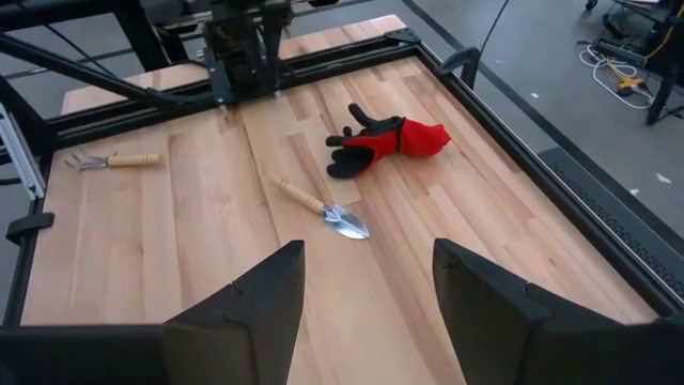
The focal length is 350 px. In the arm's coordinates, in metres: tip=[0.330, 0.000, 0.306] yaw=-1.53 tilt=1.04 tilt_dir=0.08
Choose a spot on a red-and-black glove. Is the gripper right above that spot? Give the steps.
Red-and-black glove: at (392, 134)
Going straight down, the gripper lands: below the image
Gap right in the image ≈ 0.053 m
Gap up in the image ≈ 0.351 m
Image right, in the arm's axes = (cos(yaw), sin(yaw)) = (cos(-1.53), sin(-1.53)) = (0.041, -0.999)
Image up, in the arm's axes = (-sin(yaw), cos(yaw)) = (0.999, 0.041)
Move = gap right · image right + gap up · image up = 0.053 · (0.041, -0.999) + 0.351 · (0.999, 0.041) = (0.353, -0.039) m
New position = tip + move = (0.330, 0.000) + (0.353, -0.039) = (0.683, -0.039) m
Length of the move = √(0.353² + (-0.039)²) = 0.355 m
Lined up (within 0.02 m)? 0.355 ≥ 0.02, so no
